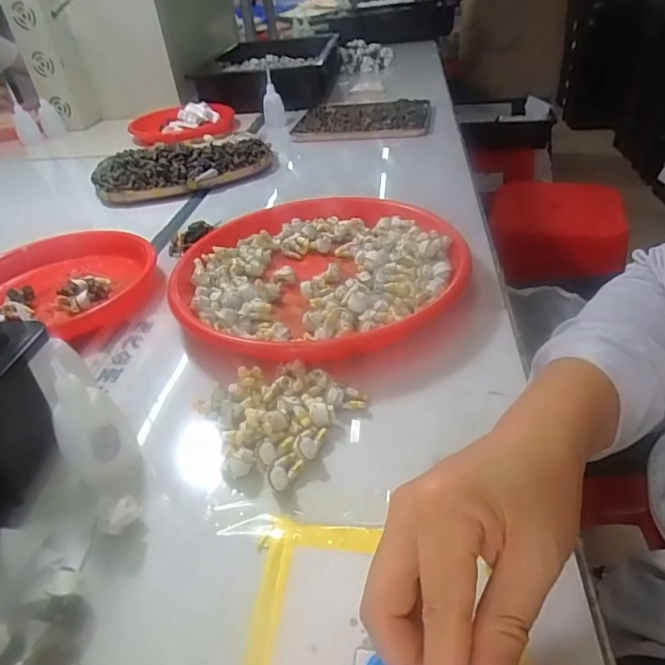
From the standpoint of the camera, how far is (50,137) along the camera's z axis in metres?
1.12

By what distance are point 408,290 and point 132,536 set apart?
0.29 metres

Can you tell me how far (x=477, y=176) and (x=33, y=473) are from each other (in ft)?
5.48

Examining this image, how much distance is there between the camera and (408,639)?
17.9 centimetres

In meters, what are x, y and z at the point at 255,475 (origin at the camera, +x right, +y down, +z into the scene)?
(-0.052, 0.097, 0.331)

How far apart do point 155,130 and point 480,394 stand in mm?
965

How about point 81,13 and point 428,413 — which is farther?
point 81,13

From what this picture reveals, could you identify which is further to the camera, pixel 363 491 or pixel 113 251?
pixel 113 251

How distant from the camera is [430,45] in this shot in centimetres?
168.5

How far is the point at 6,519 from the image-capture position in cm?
30.9

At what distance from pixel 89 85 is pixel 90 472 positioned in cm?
114.7

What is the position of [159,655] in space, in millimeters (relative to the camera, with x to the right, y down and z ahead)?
(-88, 165, 250)

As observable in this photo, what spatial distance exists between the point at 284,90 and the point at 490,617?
3.684ft

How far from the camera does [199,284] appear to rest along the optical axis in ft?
1.66

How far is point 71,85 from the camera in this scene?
114.5cm

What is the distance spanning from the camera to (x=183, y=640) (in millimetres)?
255

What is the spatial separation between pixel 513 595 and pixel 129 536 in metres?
0.23

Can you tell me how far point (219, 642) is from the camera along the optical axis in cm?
25.3

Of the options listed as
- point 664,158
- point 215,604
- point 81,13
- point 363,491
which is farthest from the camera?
point 664,158

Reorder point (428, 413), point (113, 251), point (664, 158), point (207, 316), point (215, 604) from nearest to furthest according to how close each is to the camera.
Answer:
point (215, 604)
point (428, 413)
point (207, 316)
point (113, 251)
point (664, 158)

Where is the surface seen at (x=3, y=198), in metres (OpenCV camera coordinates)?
(-0.765, -0.311, 1.143)

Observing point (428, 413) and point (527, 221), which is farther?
point (527, 221)

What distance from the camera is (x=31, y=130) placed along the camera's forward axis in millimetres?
1097
